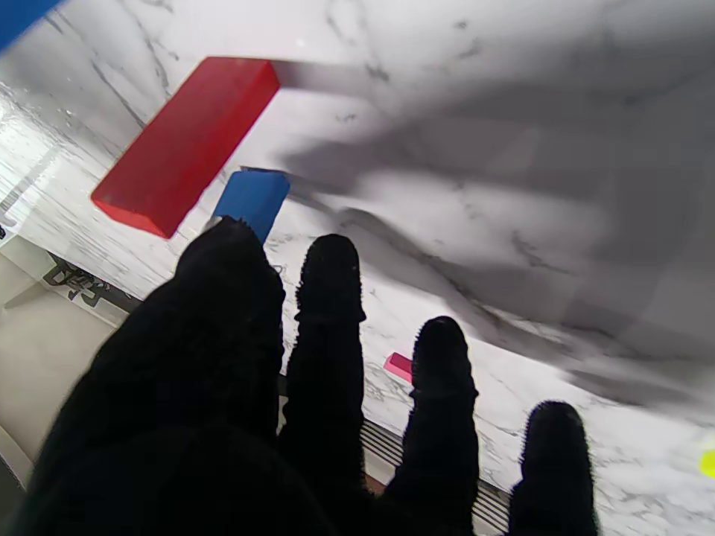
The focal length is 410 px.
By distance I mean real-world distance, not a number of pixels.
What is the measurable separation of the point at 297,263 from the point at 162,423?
12.0cm

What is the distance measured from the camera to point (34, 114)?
17.0 cm

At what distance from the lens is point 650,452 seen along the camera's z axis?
171mm

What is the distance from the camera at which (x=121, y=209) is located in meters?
0.07

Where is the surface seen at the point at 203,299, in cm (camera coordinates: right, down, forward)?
(-2.9, 0.6, 7.3)

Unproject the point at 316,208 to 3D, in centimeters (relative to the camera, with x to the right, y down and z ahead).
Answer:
(-1.3, -1.8, 12.5)

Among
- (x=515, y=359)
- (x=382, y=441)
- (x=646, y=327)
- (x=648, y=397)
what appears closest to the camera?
(x=646, y=327)

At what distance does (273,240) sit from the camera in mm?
166

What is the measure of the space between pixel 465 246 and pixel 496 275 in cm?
1.3

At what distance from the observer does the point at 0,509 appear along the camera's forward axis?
1.907 feet

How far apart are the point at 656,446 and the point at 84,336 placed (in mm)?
859

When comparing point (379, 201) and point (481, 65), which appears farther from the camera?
point (379, 201)

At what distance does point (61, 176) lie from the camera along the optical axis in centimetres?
23.8

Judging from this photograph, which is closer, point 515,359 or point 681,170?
point 681,170

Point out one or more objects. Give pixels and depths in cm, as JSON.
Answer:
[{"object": "red domino", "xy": [190, 142], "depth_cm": 7.6}]

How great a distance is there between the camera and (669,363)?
11.2 cm

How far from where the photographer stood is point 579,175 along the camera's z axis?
0.08 m
